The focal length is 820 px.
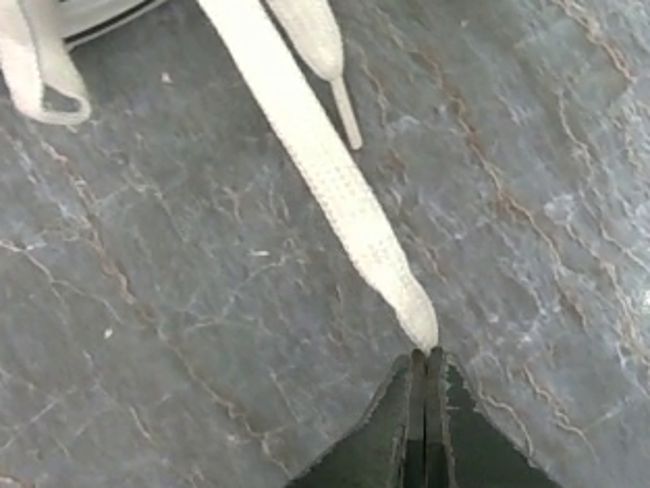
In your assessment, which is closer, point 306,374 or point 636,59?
point 636,59

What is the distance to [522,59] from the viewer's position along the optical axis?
0.169 metres

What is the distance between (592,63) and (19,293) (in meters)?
0.148

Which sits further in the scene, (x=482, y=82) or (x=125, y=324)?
(x=125, y=324)

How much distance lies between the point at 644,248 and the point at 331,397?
7.9cm

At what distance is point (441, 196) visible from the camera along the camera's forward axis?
0.584 ft

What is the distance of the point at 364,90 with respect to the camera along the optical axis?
0.180 m

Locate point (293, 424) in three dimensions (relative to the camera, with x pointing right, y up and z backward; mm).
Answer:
(-7, -43, -196)

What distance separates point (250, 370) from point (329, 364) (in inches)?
0.77

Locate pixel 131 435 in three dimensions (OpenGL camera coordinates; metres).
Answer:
(-0.047, -0.048, -0.209)

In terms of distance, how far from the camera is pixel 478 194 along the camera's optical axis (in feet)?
0.576

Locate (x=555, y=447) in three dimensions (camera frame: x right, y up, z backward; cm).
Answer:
(5.2, -4.6, -17.8)

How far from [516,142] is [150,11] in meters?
0.088

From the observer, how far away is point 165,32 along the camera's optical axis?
0.629 ft

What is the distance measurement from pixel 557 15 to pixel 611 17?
0.036ft

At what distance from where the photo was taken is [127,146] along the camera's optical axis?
0.651 ft

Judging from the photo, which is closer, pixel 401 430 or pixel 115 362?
pixel 401 430

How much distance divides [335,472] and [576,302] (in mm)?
99

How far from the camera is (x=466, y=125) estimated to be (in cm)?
17.4

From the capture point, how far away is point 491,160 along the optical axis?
174 millimetres

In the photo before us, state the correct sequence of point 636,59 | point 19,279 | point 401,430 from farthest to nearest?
point 19,279 > point 636,59 > point 401,430

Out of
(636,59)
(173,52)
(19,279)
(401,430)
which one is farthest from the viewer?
(19,279)

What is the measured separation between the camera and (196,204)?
0.641 feet
